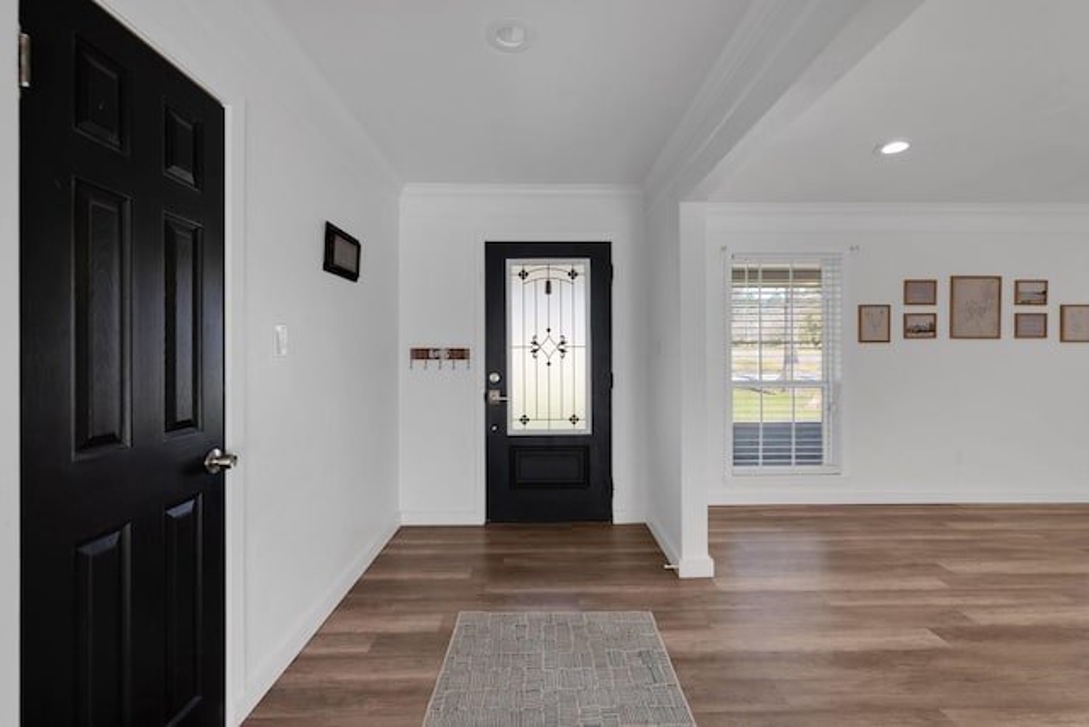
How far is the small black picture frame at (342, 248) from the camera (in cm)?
275.6
